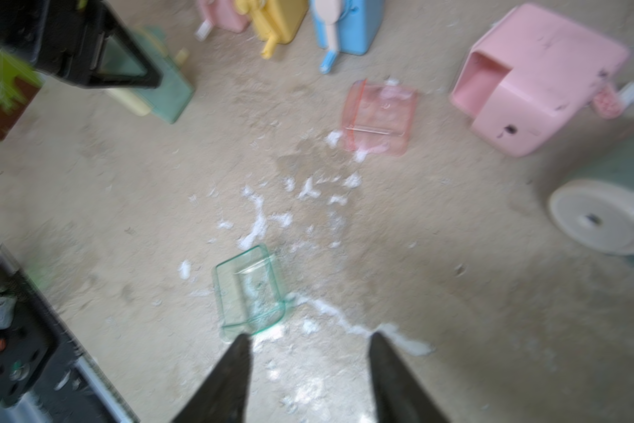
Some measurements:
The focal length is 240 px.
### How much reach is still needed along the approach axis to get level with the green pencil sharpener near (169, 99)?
Approximately 247 mm.

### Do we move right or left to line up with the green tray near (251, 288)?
Left.

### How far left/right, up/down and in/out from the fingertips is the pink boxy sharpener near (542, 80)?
Right 150 mm, then up 90 mm, then forward 110 mm.

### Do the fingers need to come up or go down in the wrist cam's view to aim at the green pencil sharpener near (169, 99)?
Up.

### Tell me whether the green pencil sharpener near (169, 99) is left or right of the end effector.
Left.

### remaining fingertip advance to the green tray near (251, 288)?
Approximately 108 mm.

